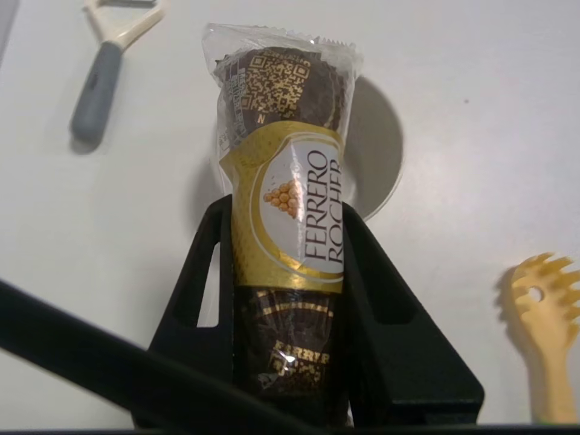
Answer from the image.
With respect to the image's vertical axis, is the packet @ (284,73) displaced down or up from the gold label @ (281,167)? Up
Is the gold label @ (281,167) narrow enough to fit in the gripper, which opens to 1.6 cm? No
